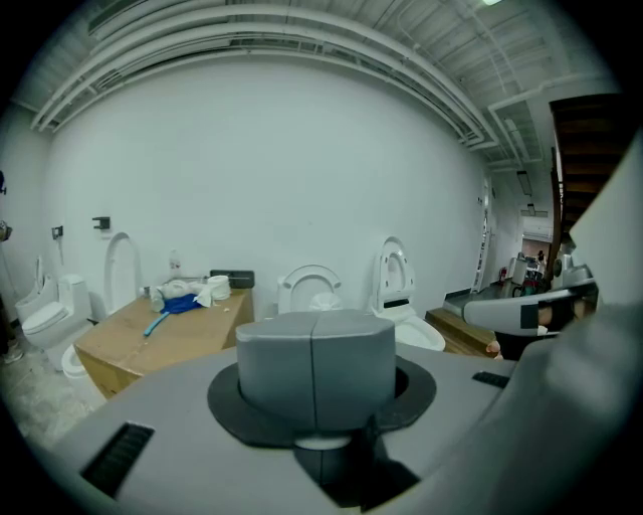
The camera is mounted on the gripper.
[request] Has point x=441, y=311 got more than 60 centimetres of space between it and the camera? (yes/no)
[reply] yes
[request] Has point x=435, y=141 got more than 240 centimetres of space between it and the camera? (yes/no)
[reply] no
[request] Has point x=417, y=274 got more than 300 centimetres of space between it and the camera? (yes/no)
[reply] no
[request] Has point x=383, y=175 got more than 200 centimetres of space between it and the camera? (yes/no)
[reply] no
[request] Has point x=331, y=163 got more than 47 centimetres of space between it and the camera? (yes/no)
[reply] yes
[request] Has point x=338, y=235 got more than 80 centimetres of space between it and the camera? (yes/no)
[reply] yes
